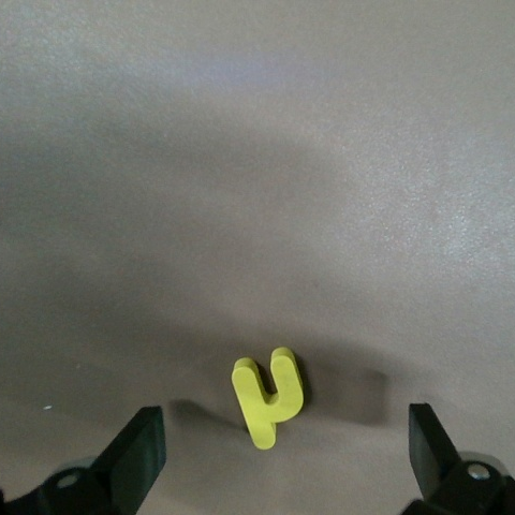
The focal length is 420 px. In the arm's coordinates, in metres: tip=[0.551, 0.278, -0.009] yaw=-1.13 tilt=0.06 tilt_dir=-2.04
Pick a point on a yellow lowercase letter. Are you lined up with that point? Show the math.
Yellow lowercase letter: pixel (269, 399)
Going straight down, the gripper lands at: (287, 410)
Error right in the picture ≈ -0.007 m
Error up in the picture ≈ 0.009 m
Picture right, in the arm's axes = (cos(yaw), sin(yaw)) = (cos(-1.13), sin(-1.13)) = (0.427, -0.904)
Picture up, in the arm's axes = (-sin(yaw), cos(yaw)) = (0.904, 0.427)
Move = error right × picture right + error up × picture up = -0.007 × (0.427, -0.904) + 0.009 × (0.904, 0.427) = (0.005, 0.010) m
Target = tip + move = (0.551, 0.278) + (0.005, 0.010) = (0.556, 0.288) m
Length of the move = √(0.005² + 0.010²) = 0.011 m
Lined up (within 0.02 m)? 0.011 < 0.02, so yes
